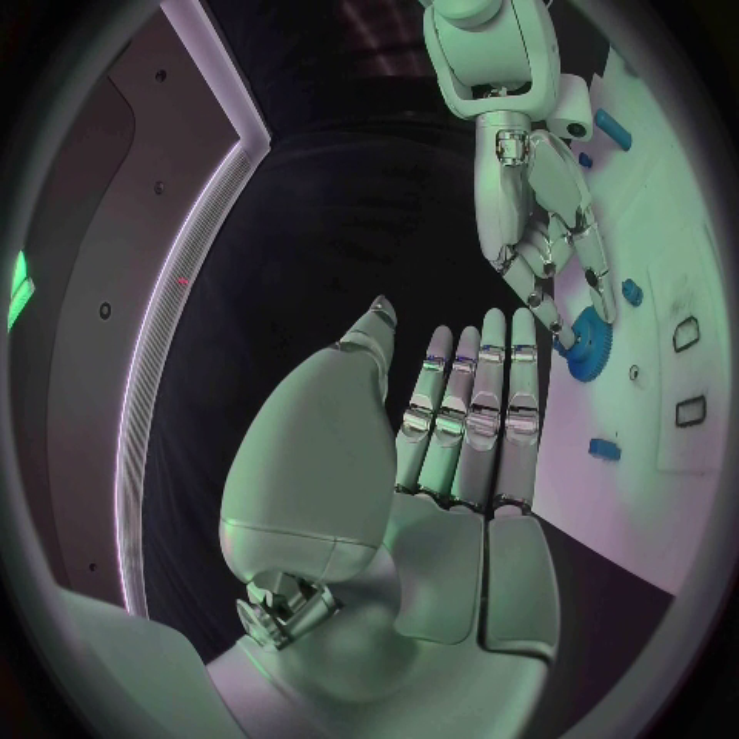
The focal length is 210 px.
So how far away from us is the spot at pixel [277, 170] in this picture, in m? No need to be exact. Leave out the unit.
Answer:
0.95
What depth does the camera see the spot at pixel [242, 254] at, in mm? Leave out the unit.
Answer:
822
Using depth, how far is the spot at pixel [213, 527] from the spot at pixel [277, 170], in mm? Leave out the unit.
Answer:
1488
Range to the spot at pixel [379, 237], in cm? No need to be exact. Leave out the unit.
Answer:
68
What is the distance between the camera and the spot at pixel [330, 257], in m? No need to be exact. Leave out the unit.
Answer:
0.70
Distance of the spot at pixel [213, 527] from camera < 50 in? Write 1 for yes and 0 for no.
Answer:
1
